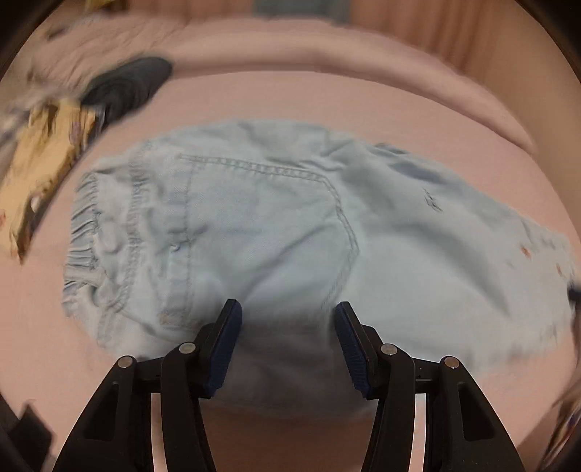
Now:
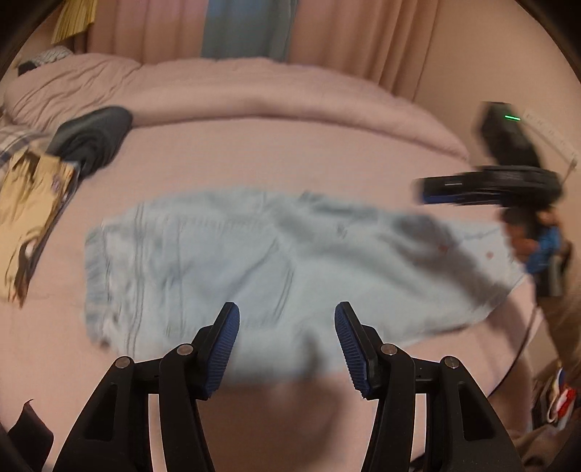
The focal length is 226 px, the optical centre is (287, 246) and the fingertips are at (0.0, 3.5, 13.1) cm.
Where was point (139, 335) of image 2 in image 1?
[124, 314]
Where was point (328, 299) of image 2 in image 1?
[398, 298]
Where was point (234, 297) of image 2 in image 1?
[264, 279]
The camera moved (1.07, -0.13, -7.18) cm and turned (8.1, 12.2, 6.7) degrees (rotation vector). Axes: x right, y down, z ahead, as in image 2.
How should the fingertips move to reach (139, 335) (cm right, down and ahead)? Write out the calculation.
Match in image 1: (124, 314)
Lens distortion: significant, but it mostly cancels in the depth
Corrected for the turn = (124, 314) rotated by (-8.1, -12.2, -6.7) degrees = (34, 398)
Disparity in x = 34 − 139 = -105 px
Pixels from centre = 34 − 287 = -253 px
Depth = (focal length × move right − pixels from centre × move ahead) ÷ disparity = (226 × 1.07 − (-253) × (-7.18)) ÷ (-105) = (241.82 − 1816.54) ÷ (-105) = -1574.72 ÷ (-105) = 15.0 cm
Right of the camera ≈ -12.5 cm
Down from the camera ≈ 7.6 cm
Offset = (right, down, depth) − fingertips = (-12.5, 7.6, 15.0) − (0.0, 3.5, 13.1) = (-12.5, 4.1, 1.9) cm
Is that point where the fingertips would close? no
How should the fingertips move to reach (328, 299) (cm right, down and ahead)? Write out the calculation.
Match in image 1: (398, 298)
Lens distortion: too large to triangulate
Estimated depth ≈ 22.4 cm
Right of the camera ≈ 4.2 cm
Down from the camera ≈ 5.4 cm
Offset = (right, down, depth) − fingertips = (4.2, 5.4, 22.4) − (0.0, 3.5, 13.1) = (4.2, 1.9, 9.3) cm
Is that point where the fingertips would close? no
